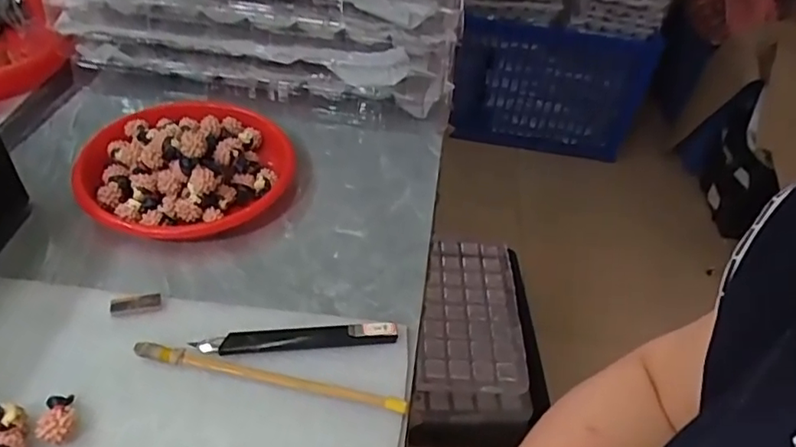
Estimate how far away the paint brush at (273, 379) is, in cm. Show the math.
Edges: (134, 346), (408, 405)
Physical span across the view: about 18.5 cm
Span in the image = sqrt((408 - 134)^2 + (405 - 346)^2) = 280 px
Focal length: about 580 px
Depth = focal length * physical span / span in the image = 580 * 18.5 / 280 = 38.3 cm
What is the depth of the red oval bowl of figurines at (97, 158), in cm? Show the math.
Edges: (71, 168), (296, 168)
Physical span across the view: about 19.8 cm
Span in the image = 296 - 71 = 225 px
Depth = focal length * physical span / span in the image = 580 * 19.8 / 225 = 51.0 cm
